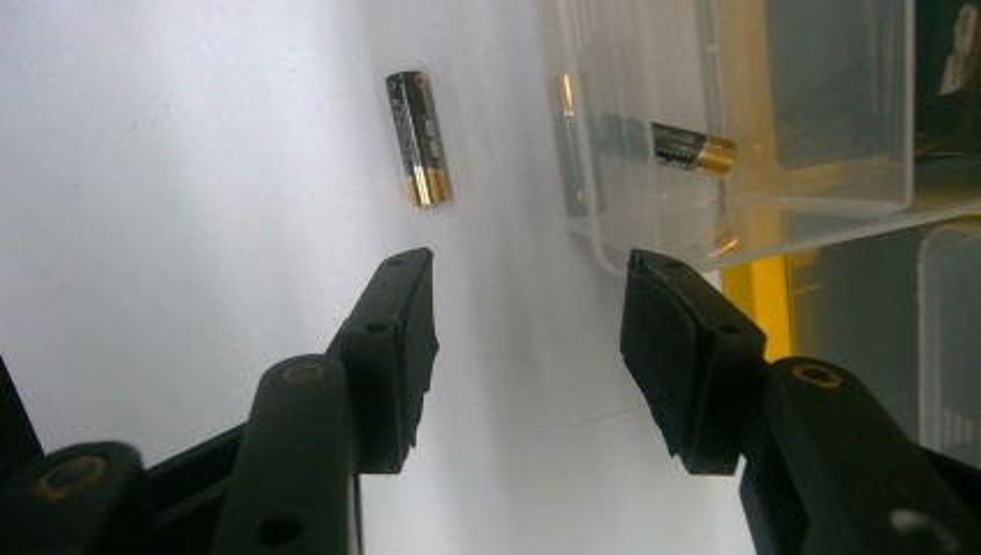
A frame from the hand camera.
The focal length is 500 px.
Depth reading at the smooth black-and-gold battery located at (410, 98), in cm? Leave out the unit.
18.3
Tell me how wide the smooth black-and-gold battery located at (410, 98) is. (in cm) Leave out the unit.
1.6
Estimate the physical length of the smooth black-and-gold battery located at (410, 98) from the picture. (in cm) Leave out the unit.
4.8
